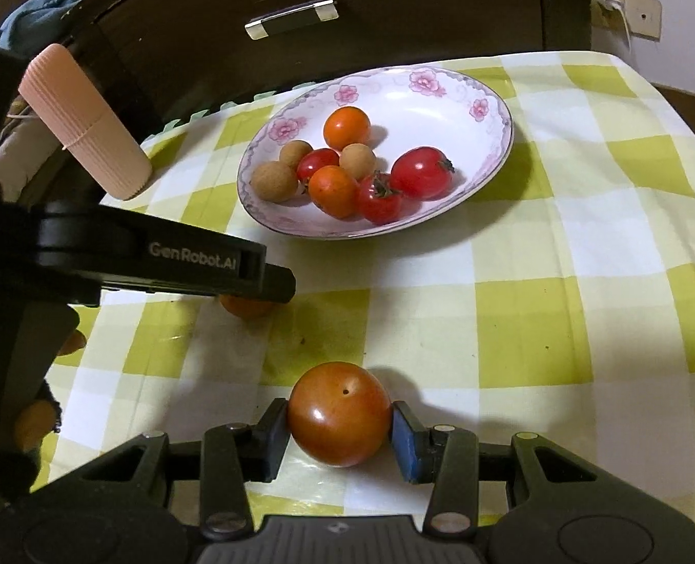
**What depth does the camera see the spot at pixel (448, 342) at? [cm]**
Approx. 17.8 centimetres.

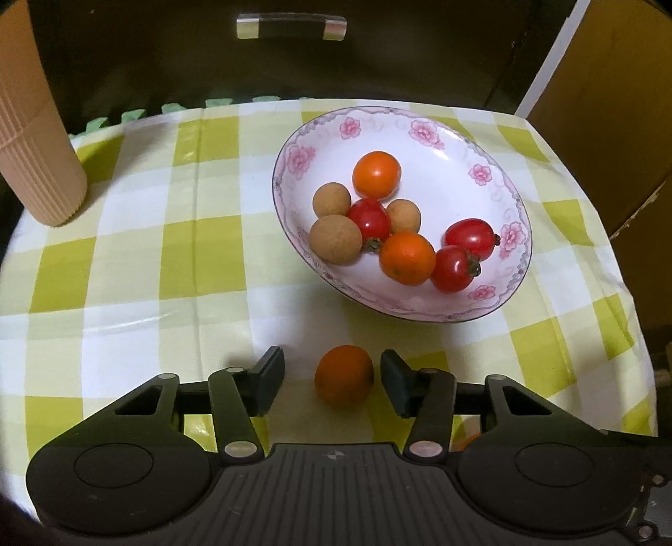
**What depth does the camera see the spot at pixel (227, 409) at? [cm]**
Approx. 7.7 centimetres.

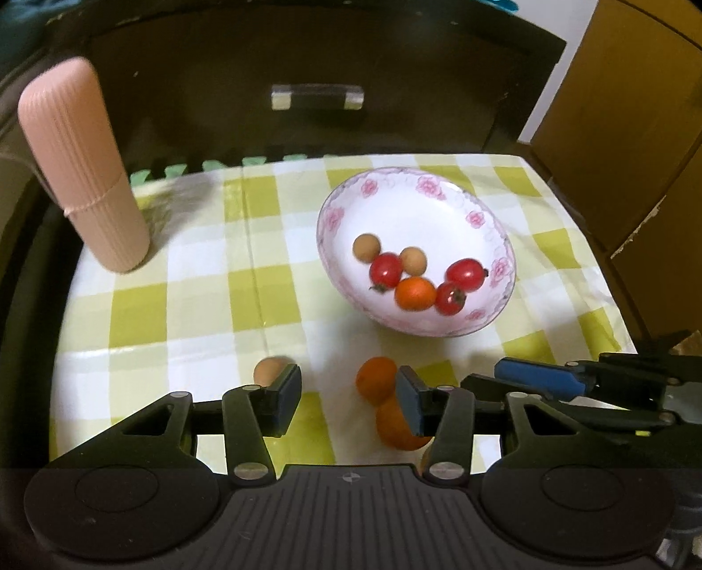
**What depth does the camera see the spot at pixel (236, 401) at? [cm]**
Approx. 9.2 centimetres.

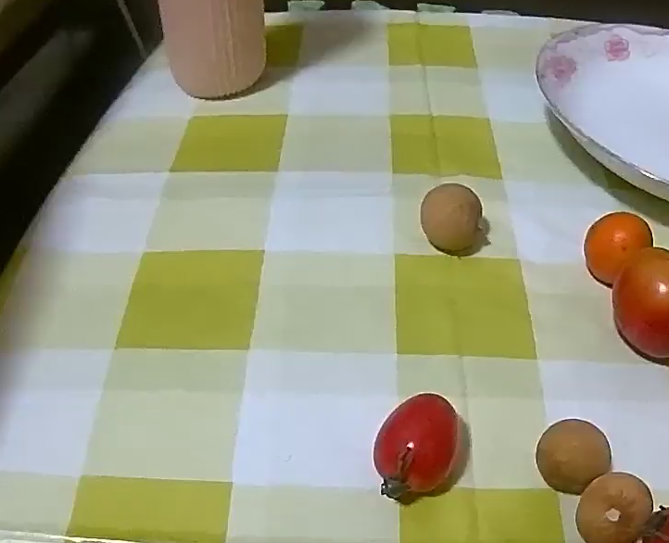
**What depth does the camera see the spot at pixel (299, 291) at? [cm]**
Approx. 28.7 centimetres.

